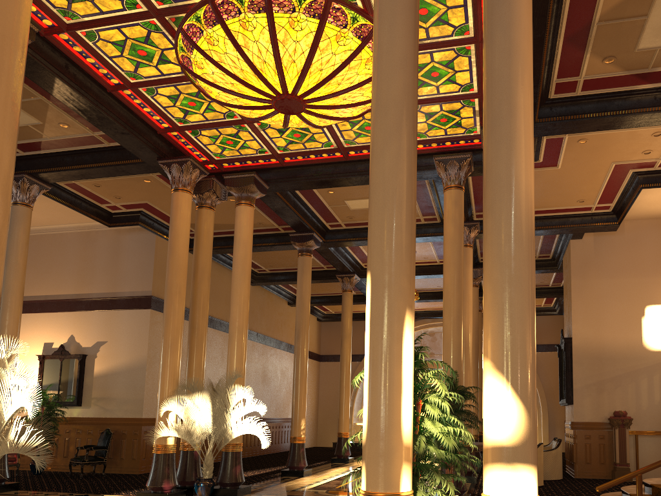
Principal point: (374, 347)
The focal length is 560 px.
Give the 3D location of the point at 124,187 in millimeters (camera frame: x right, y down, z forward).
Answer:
(-5379, -3413, 11946)

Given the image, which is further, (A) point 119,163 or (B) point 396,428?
(A) point 119,163

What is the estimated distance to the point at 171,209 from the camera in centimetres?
992

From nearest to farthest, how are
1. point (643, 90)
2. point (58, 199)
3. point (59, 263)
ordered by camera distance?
point (643, 90) → point (58, 199) → point (59, 263)

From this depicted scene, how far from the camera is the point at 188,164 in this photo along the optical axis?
982cm

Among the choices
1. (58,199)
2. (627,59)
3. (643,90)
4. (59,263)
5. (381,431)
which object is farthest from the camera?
(59,263)

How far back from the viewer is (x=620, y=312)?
13712 millimetres

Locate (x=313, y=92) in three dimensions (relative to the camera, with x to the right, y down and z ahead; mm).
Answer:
(-845, -3333, 7310)

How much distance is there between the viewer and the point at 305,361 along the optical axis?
44.6 feet

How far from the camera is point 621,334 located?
44.7 ft

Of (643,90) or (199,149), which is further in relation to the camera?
(199,149)

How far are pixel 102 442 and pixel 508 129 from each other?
40.0ft

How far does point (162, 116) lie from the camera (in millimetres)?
8950

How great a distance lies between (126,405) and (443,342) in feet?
27.8

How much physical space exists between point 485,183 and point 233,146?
24.3 ft

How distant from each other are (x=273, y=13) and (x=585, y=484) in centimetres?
1064

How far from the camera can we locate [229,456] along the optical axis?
9.96 meters

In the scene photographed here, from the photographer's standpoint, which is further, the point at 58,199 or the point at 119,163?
the point at 58,199

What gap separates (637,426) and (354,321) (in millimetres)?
15715

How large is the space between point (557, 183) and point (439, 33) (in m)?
5.41

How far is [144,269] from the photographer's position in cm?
1404

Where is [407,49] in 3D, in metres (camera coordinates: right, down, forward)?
(0.21, -2.18, 4.11)

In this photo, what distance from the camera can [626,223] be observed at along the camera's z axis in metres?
13.9
